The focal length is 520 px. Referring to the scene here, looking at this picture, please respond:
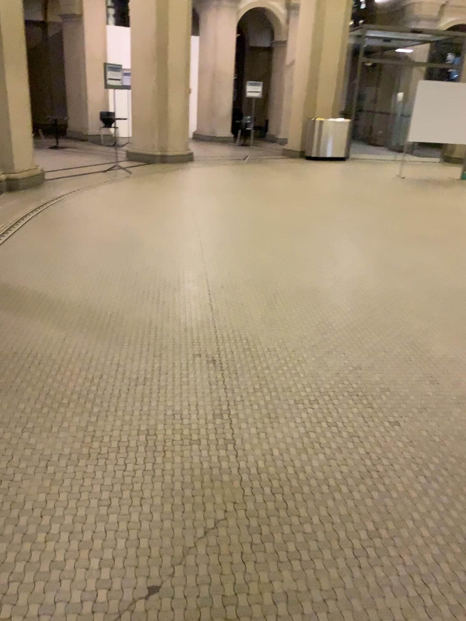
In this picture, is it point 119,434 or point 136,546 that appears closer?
point 136,546

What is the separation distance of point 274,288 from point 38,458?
2.46 meters

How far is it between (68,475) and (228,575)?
769mm

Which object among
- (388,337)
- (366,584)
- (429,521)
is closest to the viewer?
(366,584)

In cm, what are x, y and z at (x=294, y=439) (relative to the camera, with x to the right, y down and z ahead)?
(28, 62, 236)

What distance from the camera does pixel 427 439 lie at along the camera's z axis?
7.90 ft

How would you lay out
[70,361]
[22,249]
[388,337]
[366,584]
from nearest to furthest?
1. [366,584]
2. [70,361]
3. [388,337]
4. [22,249]

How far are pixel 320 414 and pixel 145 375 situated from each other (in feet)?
3.12

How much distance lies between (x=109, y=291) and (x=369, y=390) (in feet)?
6.86

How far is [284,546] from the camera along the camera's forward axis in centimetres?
180

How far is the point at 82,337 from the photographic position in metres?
3.18

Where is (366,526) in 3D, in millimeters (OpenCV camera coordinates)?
(496, 822, 1901)

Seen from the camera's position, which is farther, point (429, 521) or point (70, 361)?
point (70, 361)

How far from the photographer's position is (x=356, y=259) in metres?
4.99

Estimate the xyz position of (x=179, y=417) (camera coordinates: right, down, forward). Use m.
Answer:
(-0.25, 0.54, 2.47)

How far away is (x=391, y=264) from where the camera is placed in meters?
4.91

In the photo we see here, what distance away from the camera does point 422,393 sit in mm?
2787

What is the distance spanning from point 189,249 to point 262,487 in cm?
320

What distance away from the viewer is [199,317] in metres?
3.56

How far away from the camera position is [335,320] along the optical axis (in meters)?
3.67

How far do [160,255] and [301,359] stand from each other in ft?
7.05

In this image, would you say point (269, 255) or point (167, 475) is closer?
point (167, 475)

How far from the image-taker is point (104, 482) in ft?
6.65
